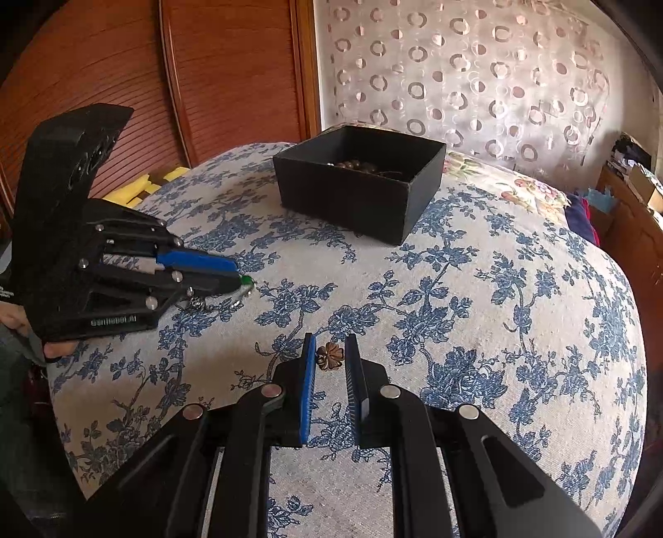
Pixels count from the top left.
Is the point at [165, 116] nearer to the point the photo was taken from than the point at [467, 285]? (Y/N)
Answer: N
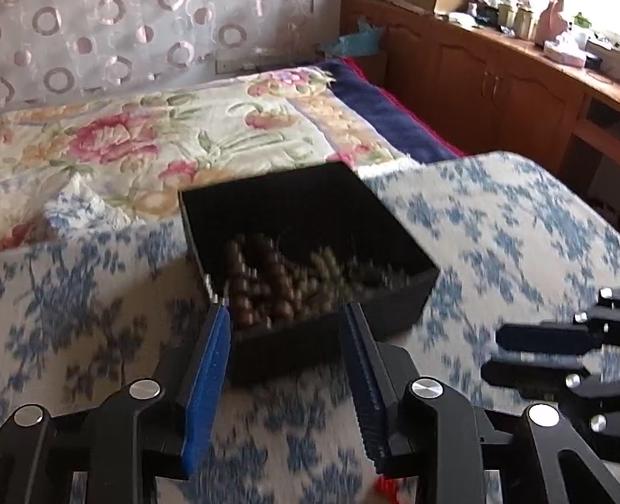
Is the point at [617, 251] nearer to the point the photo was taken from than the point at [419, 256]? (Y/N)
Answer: N
